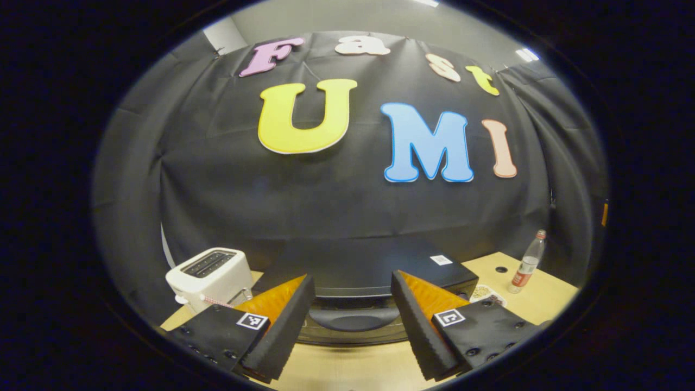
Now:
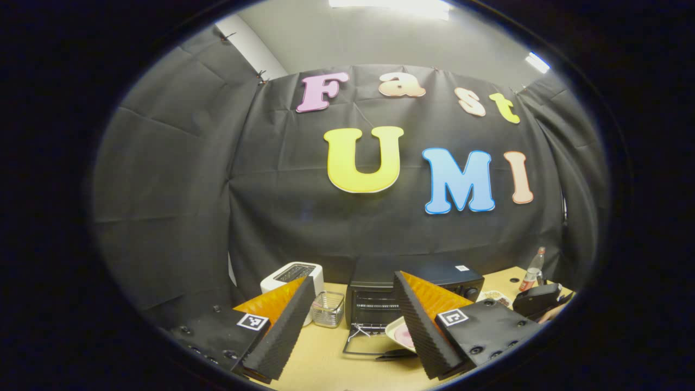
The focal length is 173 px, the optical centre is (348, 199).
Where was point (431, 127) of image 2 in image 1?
[394, 85]
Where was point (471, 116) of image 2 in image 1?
[443, 79]
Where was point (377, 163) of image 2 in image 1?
[319, 117]
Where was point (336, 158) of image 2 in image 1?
[270, 115]
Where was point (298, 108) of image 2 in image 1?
[242, 73]
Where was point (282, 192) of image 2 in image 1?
[209, 162]
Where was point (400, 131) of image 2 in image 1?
[354, 83]
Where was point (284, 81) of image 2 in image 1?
[238, 52]
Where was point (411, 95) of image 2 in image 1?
[373, 53]
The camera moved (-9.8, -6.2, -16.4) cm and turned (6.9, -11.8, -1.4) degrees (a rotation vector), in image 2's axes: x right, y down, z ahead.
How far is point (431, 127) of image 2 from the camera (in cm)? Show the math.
Same point in image 1: (394, 85)
Lens distortion: too large to triangulate
Estimated depth ≈ 70.6 cm
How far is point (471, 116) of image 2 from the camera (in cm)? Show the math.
Same point in image 1: (443, 79)
Lens distortion: too large to triangulate
Estimated depth ≈ 68.1 cm
